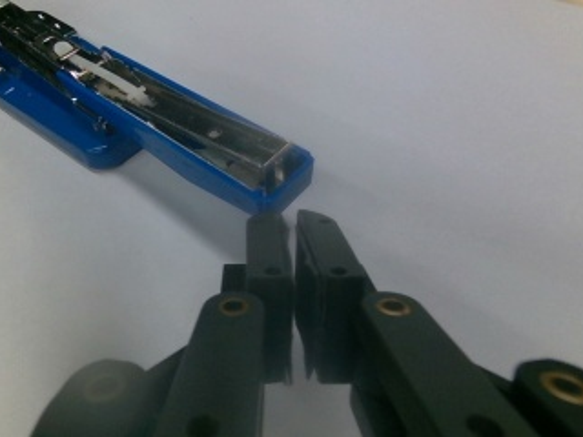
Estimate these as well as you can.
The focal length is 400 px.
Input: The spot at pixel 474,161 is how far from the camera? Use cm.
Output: 17.2
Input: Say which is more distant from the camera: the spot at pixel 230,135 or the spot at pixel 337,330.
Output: spot at pixel 230,135
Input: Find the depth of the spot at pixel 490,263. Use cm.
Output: 14.4
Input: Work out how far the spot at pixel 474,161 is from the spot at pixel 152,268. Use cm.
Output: 13.7
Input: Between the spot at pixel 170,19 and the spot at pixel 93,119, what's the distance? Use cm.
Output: 11.4
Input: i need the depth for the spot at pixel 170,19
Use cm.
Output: 23.6
